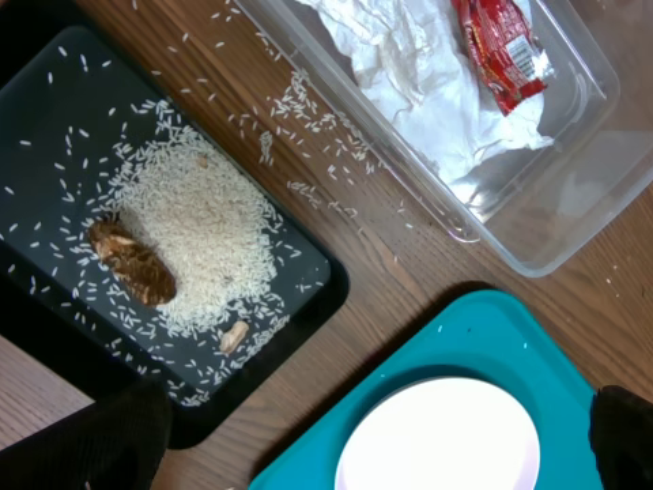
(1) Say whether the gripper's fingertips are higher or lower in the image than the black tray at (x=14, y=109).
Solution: lower
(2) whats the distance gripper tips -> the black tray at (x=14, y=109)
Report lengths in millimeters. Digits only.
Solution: 326
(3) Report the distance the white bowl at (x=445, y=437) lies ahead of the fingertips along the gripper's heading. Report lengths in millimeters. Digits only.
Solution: 208
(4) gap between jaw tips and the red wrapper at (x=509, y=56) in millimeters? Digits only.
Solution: 292
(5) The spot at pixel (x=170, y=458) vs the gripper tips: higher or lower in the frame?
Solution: lower
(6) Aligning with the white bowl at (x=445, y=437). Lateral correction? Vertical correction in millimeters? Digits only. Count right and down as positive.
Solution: (55, 253)
